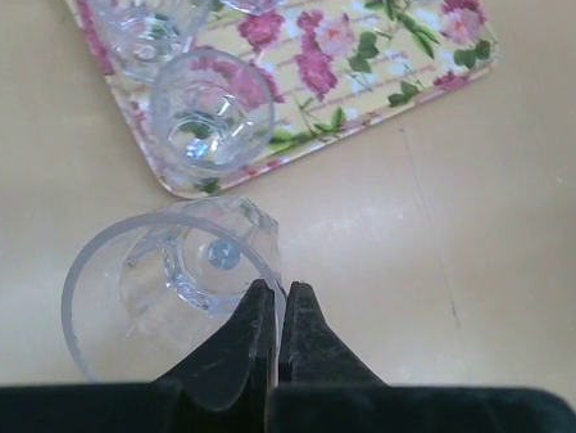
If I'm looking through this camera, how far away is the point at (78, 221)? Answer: 30 cm
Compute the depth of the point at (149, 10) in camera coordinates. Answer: 33 cm
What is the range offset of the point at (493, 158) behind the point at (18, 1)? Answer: 9 cm
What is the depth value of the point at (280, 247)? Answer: 33 cm
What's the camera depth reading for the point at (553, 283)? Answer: 40 cm
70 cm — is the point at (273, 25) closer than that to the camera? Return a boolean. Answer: True
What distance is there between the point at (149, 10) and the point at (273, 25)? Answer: 8 cm
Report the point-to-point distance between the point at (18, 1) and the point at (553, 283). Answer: 43 cm
